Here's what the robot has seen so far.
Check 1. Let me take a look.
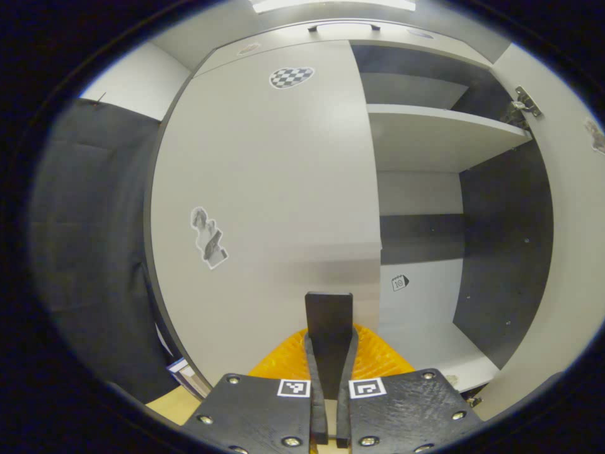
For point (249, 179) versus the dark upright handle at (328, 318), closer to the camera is the dark upright handle at (328, 318).
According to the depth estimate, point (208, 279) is 7.0 inches from the camera.
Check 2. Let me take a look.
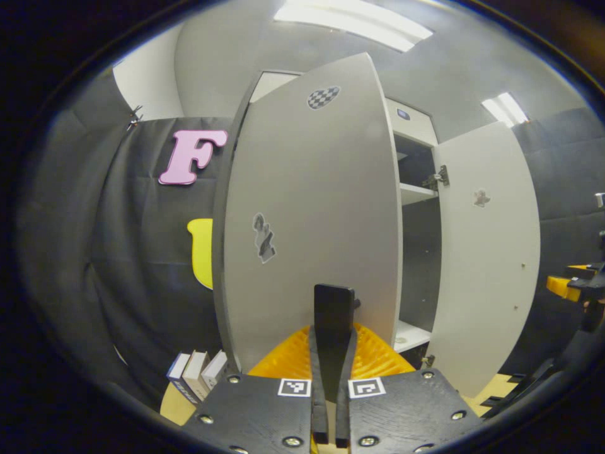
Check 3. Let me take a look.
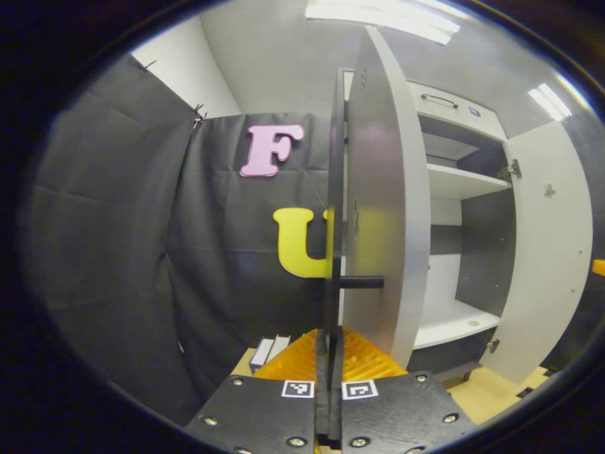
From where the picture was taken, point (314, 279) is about 26.3 inches away.
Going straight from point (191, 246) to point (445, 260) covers 35.6 inches.
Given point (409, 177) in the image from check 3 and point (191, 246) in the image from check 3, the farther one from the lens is point (191, 246) in the image from check 3.
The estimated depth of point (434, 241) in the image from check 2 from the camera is 13.6 inches.
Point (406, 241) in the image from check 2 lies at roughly 17.2 inches from the camera.
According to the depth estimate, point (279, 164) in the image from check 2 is 7.2 inches from the camera.
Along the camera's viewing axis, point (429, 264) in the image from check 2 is 14.1 inches out.
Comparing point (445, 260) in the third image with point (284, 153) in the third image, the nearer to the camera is point (445, 260) in the third image.
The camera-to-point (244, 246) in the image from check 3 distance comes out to 28.2 inches.
